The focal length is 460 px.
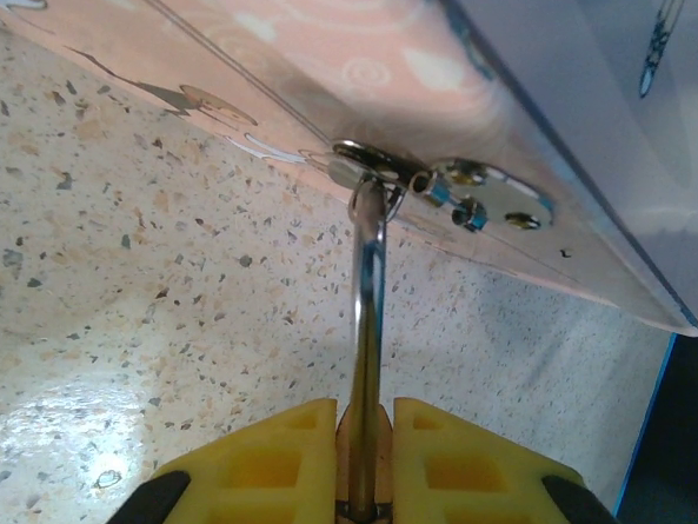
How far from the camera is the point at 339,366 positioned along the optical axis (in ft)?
0.515

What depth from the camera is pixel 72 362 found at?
10.1cm

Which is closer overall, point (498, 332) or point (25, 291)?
point (25, 291)

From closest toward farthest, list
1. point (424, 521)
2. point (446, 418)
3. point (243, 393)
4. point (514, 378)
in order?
point (424, 521), point (446, 418), point (243, 393), point (514, 378)

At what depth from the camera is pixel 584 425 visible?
360mm

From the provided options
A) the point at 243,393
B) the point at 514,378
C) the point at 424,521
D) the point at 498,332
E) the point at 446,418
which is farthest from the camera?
the point at 514,378

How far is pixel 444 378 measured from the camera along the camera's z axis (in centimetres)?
20.3

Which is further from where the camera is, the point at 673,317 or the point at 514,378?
the point at 514,378

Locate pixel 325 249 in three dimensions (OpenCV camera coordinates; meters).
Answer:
(-0.007, -0.004, 0.141)

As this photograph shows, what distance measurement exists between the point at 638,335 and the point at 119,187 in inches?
17.56

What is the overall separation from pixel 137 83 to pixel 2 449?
0.080m

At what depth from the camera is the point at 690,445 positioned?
1.728 feet

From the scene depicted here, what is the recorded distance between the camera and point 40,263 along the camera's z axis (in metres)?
0.093

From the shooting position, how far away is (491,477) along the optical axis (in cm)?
6.7

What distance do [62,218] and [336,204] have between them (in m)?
0.072

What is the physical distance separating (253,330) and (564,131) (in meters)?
0.103

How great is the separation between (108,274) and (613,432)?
47.4cm

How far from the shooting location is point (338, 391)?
0.159 meters

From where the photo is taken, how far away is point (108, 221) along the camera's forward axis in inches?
3.91

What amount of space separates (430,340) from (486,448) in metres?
0.121

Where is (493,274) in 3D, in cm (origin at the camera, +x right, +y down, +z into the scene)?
(6.8, 0.6, 21.3)

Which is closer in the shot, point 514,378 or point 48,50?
point 48,50

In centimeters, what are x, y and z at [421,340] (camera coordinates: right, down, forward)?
(3.0, 3.2, 18.6)
